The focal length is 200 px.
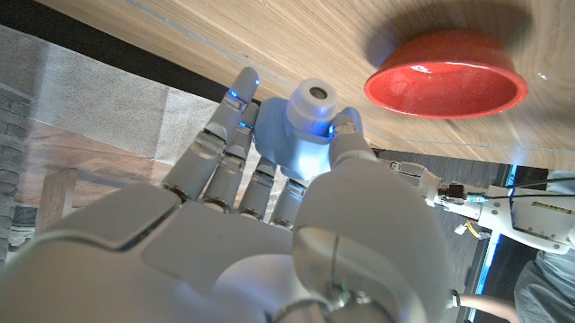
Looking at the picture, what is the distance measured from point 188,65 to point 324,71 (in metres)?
0.409

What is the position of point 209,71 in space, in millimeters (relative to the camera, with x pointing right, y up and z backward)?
(-209, 249, -564)

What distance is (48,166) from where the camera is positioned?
1.485ft

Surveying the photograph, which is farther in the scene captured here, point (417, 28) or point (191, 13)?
point (191, 13)

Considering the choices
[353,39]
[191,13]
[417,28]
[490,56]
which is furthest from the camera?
[191,13]

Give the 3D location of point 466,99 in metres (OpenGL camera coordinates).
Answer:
(0.252, 0.086, -0.274)

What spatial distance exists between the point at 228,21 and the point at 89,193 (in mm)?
516

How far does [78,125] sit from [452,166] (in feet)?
6.898

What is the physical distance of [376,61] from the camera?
0.308 meters

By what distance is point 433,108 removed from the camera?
307 mm

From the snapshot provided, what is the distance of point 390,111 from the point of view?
0.490 m

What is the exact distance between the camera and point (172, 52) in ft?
1.643

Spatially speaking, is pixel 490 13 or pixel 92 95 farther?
pixel 92 95

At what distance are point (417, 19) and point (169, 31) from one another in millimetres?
431

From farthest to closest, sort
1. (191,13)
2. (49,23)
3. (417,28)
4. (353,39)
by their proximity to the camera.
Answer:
(49,23) → (191,13) → (353,39) → (417,28)

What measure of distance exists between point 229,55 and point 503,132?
1.992ft

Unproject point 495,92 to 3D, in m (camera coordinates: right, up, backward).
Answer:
(0.256, 0.082, -0.240)

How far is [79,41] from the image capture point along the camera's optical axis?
47.2 centimetres

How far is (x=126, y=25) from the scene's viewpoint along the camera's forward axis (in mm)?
427

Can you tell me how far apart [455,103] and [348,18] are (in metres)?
0.193

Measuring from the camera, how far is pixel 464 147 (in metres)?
0.606

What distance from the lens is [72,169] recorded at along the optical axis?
0.473m
